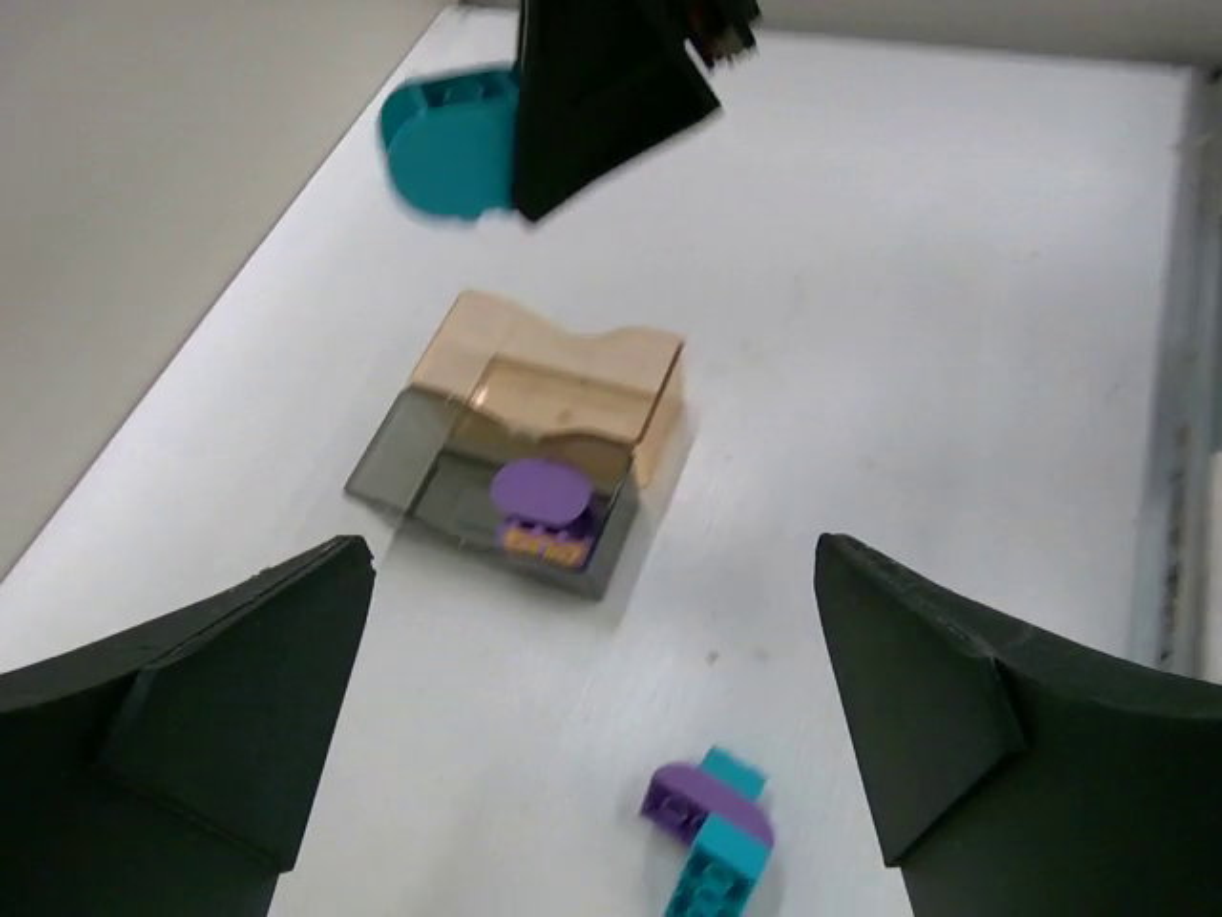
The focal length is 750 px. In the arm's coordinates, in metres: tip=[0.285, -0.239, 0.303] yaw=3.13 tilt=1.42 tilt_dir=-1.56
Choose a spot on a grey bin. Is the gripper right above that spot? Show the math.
Grey bin: pixel (409, 459)
Where the gripper would land: (699, 762)
Offset right in the picture ≈ -0.176 m
Offset up in the picture ≈ 0.192 m
Picture right, in the arm's axes = (cos(yaw), sin(yaw)) = (cos(3.13), sin(3.13)) = (-1.000, 0.012)
Picture up, in the arm's axes = (-sin(yaw), cos(yaw)) = (-0.012, -1.000)
Move = offset right × picture right + offset up × picture up = -0.176 × (-1.000, 0.012) + 0.192 × (-0.012, -1.000) = (0.174, -0.194) m
Goal = tip + move = (0.285, -0.239) + (0.174, -0.194) = (0.459, -0.433) m
Distance to move = √(0.174² + (-0.194)²) = 0.261 m
Lined up (within 0.02 m)? 0.261 ≥ 0.02, so no
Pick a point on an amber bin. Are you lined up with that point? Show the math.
Amber bin: pixel (573, 373)
Where the gripper would land: (699, 762)
Offset right in the picture ≈ -0.074 m
Offset up in the picture ≈ 0.267 m
Picture right, in the arm's axes = (cos(yaw), sin(yaw)) = (cos(3.13), sin(3.13)) = (-1.000, 0.012)
Picture up, in the arm's axes = (-sin(yaw), cos(yaw)) = (-0.012, -1.000)
Move = offset right × picture right + offset up × picture up = -0.074 × (-1.000, 0.012) + 0.267 × (-0.012, -1.000) = (0.071, -0.268) m
Goal = tip + move = (0.285, -0.239) + (0.071, -0.268) = (0.356, -0.507) m
Distance to move = √(0.071² + (-0.268)²) = 0.277 m
Lined up (within 0.02 m)? 0.277 ≥ 0.02, so no
